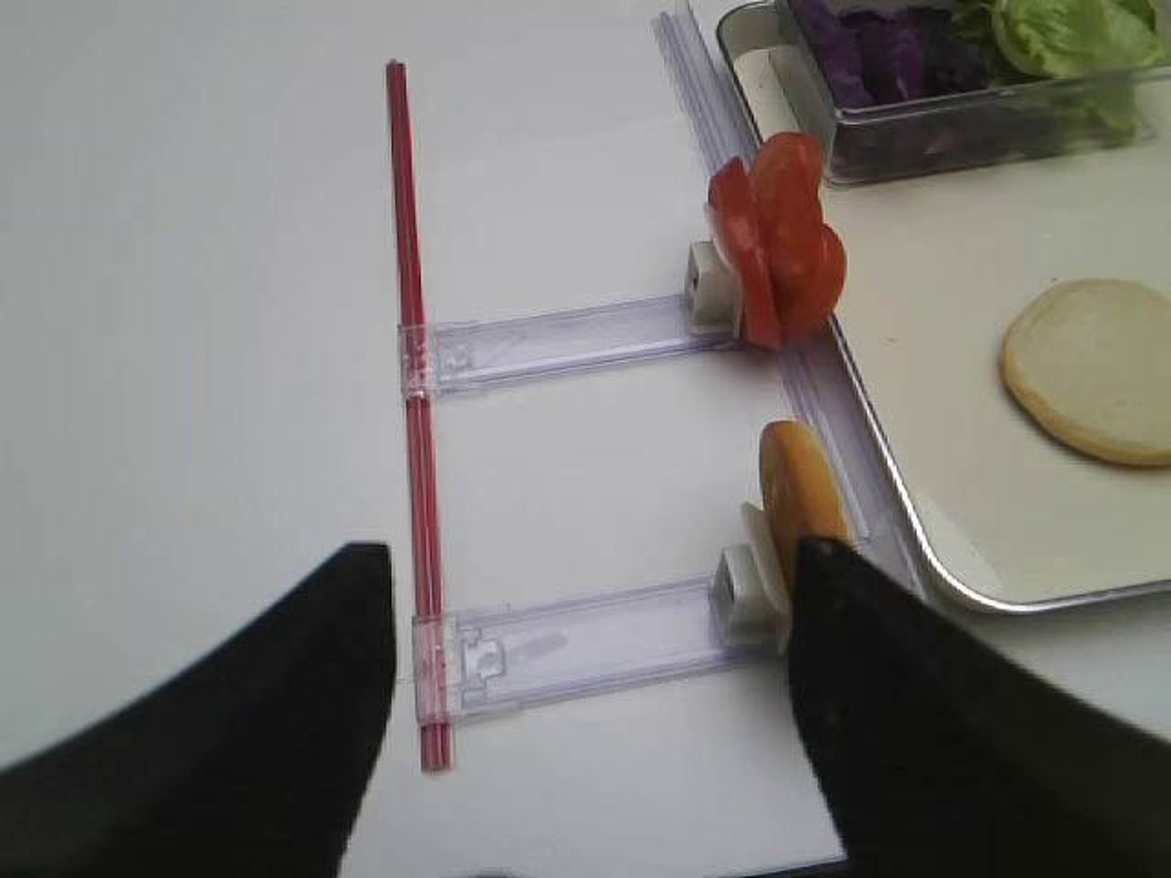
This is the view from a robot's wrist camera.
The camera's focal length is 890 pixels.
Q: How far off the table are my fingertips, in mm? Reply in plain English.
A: The tool tip's height over the table is 216 millimeters.
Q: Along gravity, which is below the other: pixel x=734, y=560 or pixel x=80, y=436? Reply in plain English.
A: Of pixel x=734, y=560 and pixel x=80, y=436, pixel x=80, y=436 is lower.
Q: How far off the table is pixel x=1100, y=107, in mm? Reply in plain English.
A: Relative to the table, the height of pixel x=1100, y=107 is 27 millimeters.
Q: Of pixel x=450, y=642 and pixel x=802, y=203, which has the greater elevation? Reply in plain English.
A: The one that's higher is pixel x=802, y=203.
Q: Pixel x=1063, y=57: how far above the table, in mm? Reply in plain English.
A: Pixel x=1063, y=57 is 40 millimeters above the table.
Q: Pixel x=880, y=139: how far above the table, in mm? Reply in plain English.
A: Pixel x=880, y=139 is 29 millimeters above the table.
